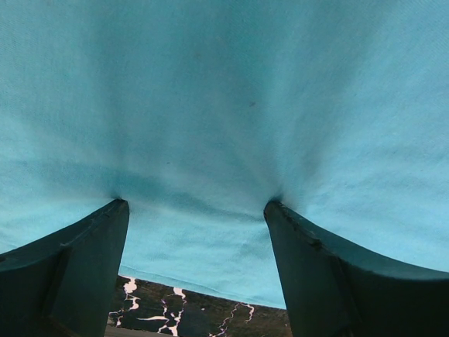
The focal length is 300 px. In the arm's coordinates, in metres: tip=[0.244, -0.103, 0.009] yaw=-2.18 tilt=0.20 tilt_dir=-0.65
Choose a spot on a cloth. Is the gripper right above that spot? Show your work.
Cloth: pixel (197, 101)
Where the gripper would land: (198, 206)
Offset right in the image ~ -0.001 m
Offset up in the image ~ 0.057 m
Image right, in the arm's axes = (cos(yaw), sin(yaw)) = (cos(-2.18), sin(-2.18)) = (-0.572, -0.820)
Image up, in the arm's axes = (-sin(yaw), cos(yaw)) = (0.820, -0.572)
Move = offset right * image right + offset up * image up = -0.001 * (-0.572, -0.820) + 0.057 * (0.820, -0.572) = (0.047, -0.032) m
Goal = tip + move = (0.244, -0.103) + (0.047, -0.032) = (0.291, -0.135) m
Distance to move = sqrt(0.047**2 + (-0.032)**2) = 0.057 m
Lined up (within 0.02 m)? 0.057 >= 0.02, so no
